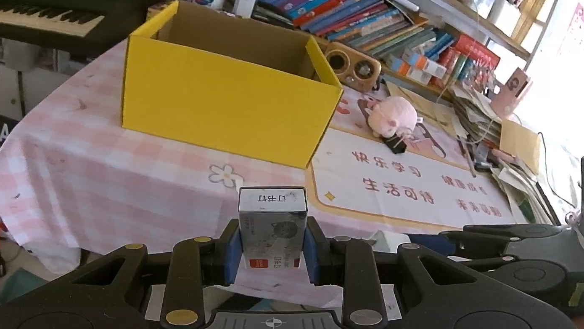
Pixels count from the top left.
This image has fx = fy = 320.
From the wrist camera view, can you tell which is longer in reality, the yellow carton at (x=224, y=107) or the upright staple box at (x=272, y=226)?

The yellow carton.

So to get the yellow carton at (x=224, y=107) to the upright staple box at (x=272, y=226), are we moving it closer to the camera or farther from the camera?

Closer.

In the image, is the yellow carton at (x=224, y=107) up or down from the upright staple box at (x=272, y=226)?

Up.

